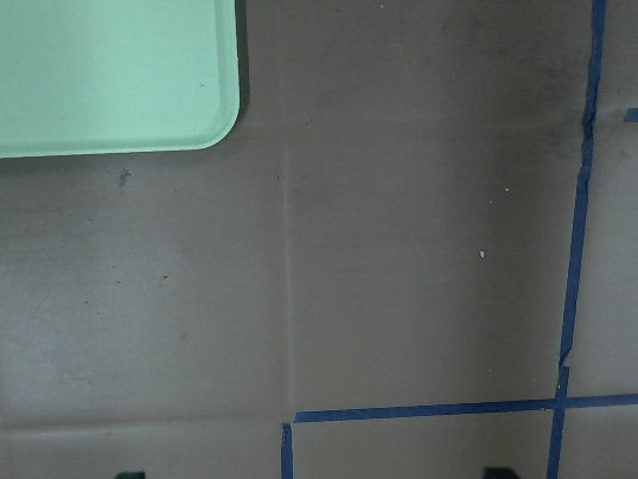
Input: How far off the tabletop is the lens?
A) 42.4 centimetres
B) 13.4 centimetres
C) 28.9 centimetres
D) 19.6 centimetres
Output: A
